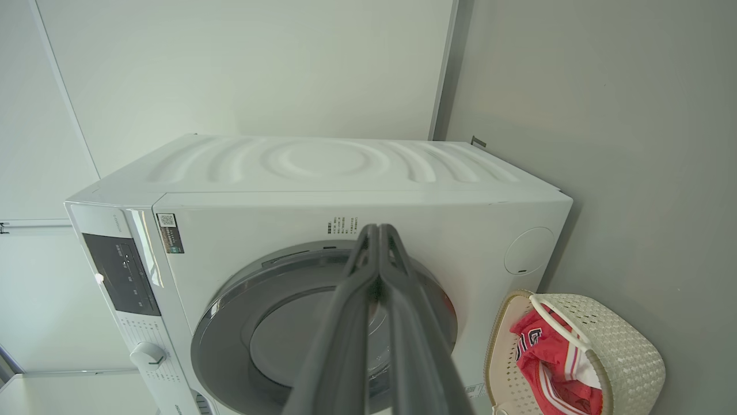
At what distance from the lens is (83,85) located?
56.7 cm

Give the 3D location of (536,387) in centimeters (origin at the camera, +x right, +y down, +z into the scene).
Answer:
(25.4, 27.1, 41.6)

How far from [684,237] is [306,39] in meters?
0.700

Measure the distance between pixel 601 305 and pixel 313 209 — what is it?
402 millimetres

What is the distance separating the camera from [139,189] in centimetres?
31.0

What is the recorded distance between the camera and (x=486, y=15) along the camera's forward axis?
0.583 metres

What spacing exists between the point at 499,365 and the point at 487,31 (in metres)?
0.654

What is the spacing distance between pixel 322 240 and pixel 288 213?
0.163ft

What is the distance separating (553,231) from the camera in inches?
15.67

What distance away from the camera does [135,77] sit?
572mm

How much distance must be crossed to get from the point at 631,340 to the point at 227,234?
0.478 m

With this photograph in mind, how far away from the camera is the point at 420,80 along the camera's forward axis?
70.2cm

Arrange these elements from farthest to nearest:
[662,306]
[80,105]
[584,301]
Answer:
1. [80,105]
2. [584,301]
3. [662,306]

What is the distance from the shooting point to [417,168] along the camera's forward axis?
1.379 feet

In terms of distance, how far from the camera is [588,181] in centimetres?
38.3

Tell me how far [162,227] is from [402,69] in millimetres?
612

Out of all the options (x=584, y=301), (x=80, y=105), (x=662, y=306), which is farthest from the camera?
(x=80, y=105)

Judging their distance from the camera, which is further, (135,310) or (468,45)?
(468,45)

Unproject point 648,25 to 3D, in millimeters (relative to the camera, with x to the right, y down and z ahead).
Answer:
(319, -207, 299)

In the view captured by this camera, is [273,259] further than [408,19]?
No

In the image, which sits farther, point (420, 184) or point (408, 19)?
point (408, 19)

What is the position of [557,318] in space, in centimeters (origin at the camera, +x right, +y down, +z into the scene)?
(24.6, 14.3, 35.9)

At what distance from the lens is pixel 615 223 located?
35.0 cm
